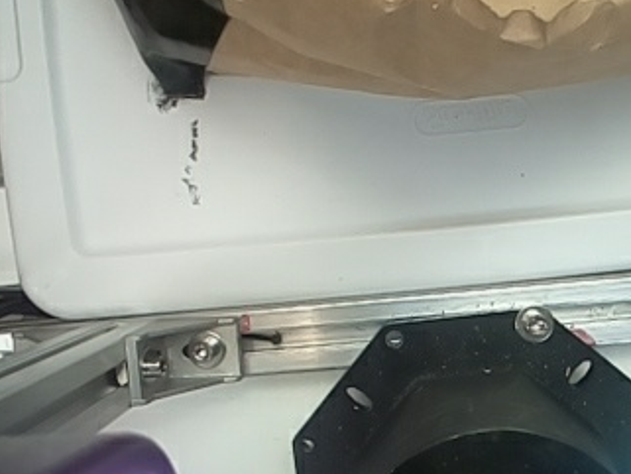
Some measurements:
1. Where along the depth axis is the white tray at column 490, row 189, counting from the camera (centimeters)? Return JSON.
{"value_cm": 28.1}
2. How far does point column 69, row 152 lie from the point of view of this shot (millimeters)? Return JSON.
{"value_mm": 310}
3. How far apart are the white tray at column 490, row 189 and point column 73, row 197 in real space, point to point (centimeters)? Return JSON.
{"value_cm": 18.9}
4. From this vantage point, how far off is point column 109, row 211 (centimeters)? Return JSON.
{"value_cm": 30.7}
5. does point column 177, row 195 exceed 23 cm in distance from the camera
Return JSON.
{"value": true}
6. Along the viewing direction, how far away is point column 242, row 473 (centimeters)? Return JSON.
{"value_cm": 30.6}
